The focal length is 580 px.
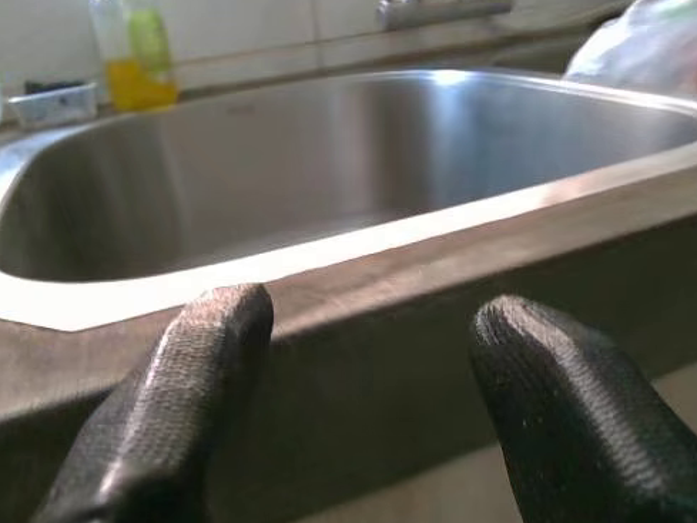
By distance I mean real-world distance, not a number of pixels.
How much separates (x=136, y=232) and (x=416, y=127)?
0.313 meters

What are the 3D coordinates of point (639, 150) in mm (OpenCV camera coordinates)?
(206, -79, 416)

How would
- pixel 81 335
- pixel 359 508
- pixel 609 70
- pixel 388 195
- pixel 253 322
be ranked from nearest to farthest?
pixel 253 322 → pixel 81 335 → pixel 359 508 → pixel 609 70 → pixel 388 195

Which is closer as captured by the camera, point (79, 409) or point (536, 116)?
point (79, 409)

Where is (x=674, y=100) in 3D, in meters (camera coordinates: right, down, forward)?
(0.218, -0.108, 0.392)

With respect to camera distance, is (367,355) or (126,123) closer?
(367,355)

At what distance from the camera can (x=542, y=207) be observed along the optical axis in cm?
23.0

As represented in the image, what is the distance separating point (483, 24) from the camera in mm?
750

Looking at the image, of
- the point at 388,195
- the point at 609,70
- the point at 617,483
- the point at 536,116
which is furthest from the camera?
the point at 388,195

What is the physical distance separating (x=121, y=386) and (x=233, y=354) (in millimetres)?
14

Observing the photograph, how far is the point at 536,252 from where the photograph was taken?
19.4 cm

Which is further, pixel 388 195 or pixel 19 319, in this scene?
pixel 388 195

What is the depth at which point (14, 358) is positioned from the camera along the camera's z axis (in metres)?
0.169

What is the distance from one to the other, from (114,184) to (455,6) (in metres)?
0.396

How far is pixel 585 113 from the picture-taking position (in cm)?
46.3

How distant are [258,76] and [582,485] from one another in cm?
66.1

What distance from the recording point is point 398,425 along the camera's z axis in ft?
0.643

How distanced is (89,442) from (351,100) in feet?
2.008

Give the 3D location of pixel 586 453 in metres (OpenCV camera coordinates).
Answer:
(0.026, 0.021, 0.065)

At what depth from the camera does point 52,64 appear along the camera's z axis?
586 millimetres

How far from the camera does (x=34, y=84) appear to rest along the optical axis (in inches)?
22.57

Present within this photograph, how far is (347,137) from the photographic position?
2.133 ft

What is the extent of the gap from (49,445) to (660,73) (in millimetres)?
462
